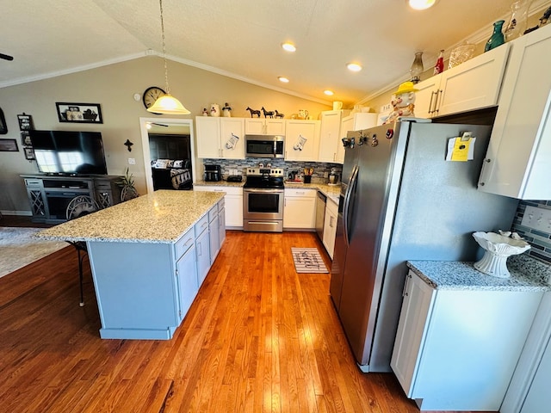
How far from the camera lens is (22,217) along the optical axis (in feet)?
15.1

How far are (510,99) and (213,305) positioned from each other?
2603mm

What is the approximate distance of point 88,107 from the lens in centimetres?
434

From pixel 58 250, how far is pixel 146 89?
10.0ft

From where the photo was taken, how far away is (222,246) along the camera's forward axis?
11.8 ft

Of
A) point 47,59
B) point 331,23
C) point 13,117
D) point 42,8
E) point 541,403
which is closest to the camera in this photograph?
point 541,403

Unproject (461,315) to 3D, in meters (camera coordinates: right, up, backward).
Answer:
(1.01, -0.59, -1.24)

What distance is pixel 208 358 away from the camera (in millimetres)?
1688

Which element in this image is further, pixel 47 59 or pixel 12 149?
pixel 12 149

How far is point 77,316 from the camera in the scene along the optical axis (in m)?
2.06

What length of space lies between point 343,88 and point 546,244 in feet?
9.94

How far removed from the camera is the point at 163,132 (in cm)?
790

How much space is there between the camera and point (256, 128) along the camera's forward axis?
4141mm

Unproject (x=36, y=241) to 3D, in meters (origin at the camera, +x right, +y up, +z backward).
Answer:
(-3.73, -0.54, -3.55)

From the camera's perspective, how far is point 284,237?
13.5 feet

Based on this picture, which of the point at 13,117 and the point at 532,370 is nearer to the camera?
the point at 532,370

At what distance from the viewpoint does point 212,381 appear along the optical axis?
152cm

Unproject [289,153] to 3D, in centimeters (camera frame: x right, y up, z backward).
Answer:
(27, 99, -427)

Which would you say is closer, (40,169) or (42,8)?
(42,8)

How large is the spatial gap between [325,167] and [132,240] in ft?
12.5

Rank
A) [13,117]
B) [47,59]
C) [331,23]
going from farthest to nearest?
[13,117], [47,59], [331,23]

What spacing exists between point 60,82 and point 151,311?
16.4 feet

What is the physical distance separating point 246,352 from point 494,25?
2.62 m
